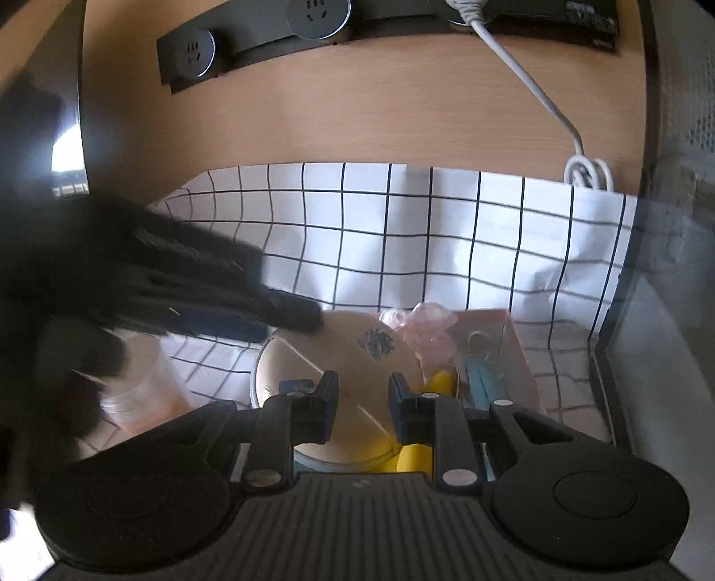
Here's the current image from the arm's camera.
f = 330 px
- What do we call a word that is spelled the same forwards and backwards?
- A word that reads the same in both directions is called a palindrome.
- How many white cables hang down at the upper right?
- One
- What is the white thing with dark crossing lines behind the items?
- A checked cloth
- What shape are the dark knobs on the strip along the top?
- Round
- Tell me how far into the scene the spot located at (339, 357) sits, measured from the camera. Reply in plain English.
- I'd estimate 13.7 centimeters.
